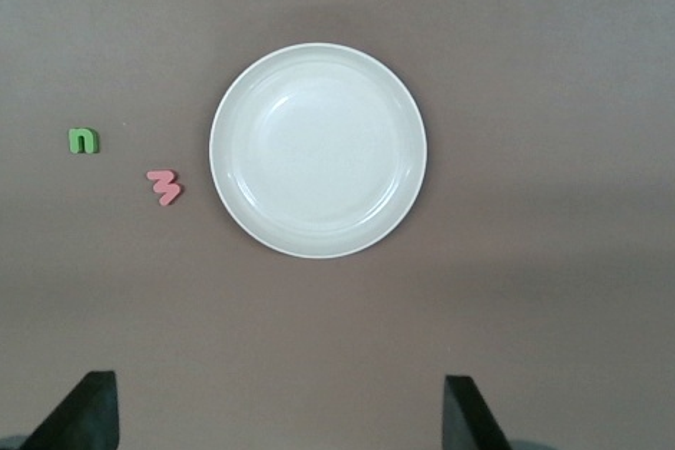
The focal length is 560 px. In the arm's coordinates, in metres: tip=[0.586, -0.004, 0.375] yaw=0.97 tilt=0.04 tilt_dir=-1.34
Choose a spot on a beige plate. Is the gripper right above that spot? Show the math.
Beige plate: at (318, 149)
Spot straight below the gripper: (318, 190)
Error right in the image ≈ 0.001 m
Error up in the image ≈ 0.039 m
Image right, in the arm's axes = (cos(yaw), sin(yaw)) = (cos(0.97), sin(0.97)) = (0.565, 0.825)
Image up, in the arm's axes = (-sin(yaw), cos(yaw)) = (-0.825, 0.565)
Move = error right × image right + error up × image up = 0.001 × (0.565, 0.825) + 0.039 × (-0.825, 0.565) = (-0.032, 0.023) m
Goal = tip + move = (0.586, -0.004) + (-0.032, 0.023) = (0.554, 0.019) m
Distance to move = √((-0.032)² + 0.023²) = 0.039 m
Lined up (within 0.02 m)? 0.039 ≥ 0.02, so no
